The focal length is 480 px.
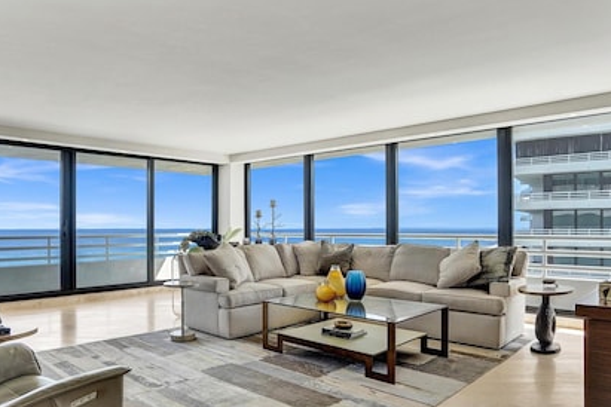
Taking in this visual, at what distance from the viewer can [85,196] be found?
22.9 ft

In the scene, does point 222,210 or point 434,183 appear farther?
point 222,210

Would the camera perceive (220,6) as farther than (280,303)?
No

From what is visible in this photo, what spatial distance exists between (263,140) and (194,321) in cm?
325

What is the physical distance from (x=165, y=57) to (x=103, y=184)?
14.9ft

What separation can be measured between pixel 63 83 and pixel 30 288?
12.3ft

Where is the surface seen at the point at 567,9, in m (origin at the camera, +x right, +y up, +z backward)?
(1.51, 1.12, -2.92)

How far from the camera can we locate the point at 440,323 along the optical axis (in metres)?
4.38

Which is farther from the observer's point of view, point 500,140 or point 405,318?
point 500,140

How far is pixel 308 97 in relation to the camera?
15.9 ft

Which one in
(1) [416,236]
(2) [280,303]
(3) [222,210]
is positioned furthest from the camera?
(3) [222,210]

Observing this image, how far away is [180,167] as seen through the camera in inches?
325

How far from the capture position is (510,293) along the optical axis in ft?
14.4

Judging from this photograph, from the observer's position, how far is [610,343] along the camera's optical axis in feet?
6.75

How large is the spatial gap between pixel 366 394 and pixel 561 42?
2734 millimetres

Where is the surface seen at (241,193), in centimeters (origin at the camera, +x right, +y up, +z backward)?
(-120, 17, -872)

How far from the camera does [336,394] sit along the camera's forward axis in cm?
306

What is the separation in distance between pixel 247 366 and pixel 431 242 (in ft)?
12.4

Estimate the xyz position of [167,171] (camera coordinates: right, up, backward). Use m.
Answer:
(-2.39, 0.54, -8.03)

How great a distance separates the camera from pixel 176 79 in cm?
412

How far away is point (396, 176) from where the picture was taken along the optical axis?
660 centimetres

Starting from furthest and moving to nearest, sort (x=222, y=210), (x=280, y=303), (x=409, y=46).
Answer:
(x=222, y=210) → (x=280, y=303) → (x=409, y=46)

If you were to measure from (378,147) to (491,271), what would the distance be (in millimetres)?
2762
